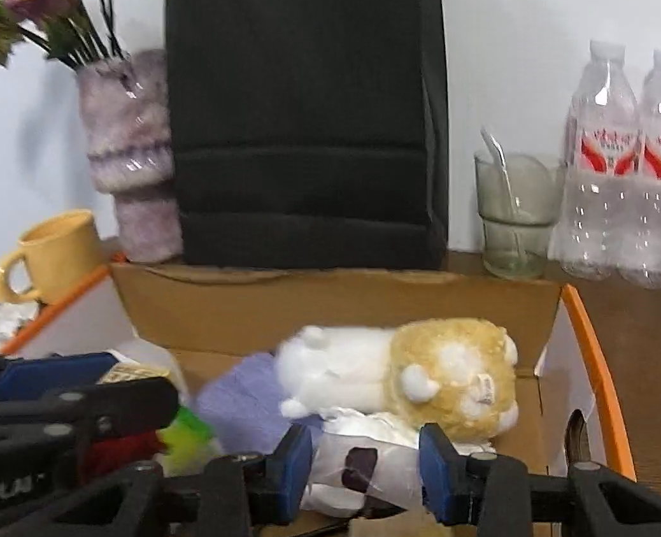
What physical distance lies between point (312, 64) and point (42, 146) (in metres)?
0.573

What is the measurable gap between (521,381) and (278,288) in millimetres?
168

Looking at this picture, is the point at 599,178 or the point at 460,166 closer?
the point at 599,178

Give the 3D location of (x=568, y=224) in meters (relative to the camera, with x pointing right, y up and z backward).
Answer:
(0.217, 0.045, -0.397)

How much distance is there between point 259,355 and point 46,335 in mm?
151

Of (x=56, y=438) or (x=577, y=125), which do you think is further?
(x=577, y=125)

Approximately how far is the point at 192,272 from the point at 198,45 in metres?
0.222

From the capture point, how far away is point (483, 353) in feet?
0.598

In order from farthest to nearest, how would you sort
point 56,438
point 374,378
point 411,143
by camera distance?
point 411,143
point 374,378
point 56,438

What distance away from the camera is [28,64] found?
0.624m

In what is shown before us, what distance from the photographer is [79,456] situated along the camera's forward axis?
9.3cm

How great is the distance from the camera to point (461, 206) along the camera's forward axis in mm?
474

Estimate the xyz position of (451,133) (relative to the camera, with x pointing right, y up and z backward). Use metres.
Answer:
(0.118, 0.137, -0.452)

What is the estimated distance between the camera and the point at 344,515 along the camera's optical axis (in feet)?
0.641

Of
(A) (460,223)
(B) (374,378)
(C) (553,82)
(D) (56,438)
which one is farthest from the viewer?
(A) (460,223)

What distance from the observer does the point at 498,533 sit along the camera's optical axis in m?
0.060

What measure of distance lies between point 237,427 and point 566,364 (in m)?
0.187

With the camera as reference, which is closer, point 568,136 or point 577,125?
point 577,125

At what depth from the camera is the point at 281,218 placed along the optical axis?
42.8 cm

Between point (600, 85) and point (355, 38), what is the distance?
21.5cm

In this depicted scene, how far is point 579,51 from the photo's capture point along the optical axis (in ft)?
1.211

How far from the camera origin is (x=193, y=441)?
0.211 m

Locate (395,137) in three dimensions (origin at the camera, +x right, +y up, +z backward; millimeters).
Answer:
(48, 102, -355)
